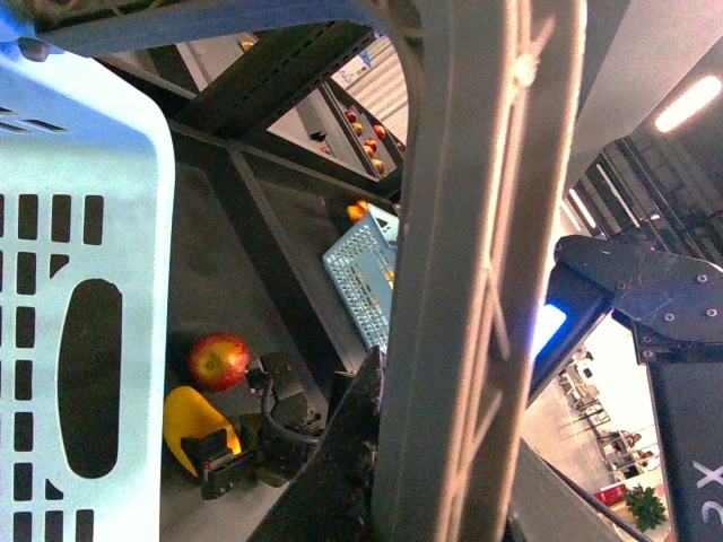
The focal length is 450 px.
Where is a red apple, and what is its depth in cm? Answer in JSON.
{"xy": [219, 358], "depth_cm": 55.9}
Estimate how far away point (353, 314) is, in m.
1.041
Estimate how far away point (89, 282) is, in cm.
22.7
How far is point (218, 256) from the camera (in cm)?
74.3
